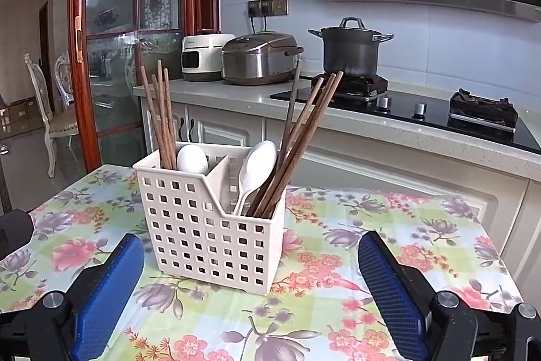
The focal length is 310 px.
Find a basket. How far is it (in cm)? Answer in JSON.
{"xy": [201, 242], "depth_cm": 31.2}
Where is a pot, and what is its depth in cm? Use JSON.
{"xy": [350, 48], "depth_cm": 87.9}
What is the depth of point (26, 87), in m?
4.510
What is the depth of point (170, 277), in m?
0.348
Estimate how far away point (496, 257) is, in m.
0.334
